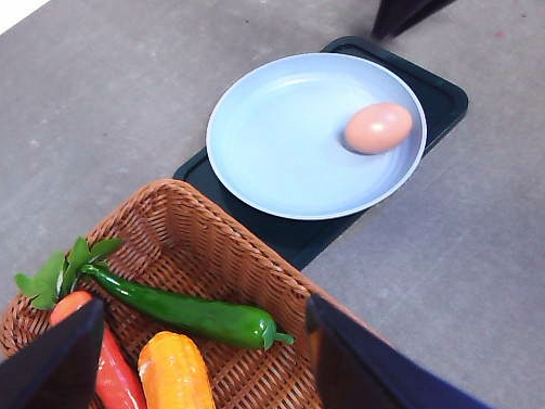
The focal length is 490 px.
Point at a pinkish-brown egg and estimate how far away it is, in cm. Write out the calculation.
Position in the image: (379, 127)
Opposite edges: (344, 139), (411, 117)
Size in the image = √((411 - 344)² + (139 - 117)²) = 71 px
Physical size ≈ 6.3 cm
Distance = focal length × physical size / size in the image = 490 × 6.3 / 71 = 43.5 cm
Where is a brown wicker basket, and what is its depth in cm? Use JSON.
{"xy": [177, 245], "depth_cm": 45.6}
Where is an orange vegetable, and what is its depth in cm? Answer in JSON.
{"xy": [177, 392], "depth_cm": 33.9}
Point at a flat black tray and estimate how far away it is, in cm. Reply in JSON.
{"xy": [437, 105], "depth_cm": 48.9}
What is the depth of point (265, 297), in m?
0.39
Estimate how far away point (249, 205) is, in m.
0.44
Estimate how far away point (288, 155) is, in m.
0.49
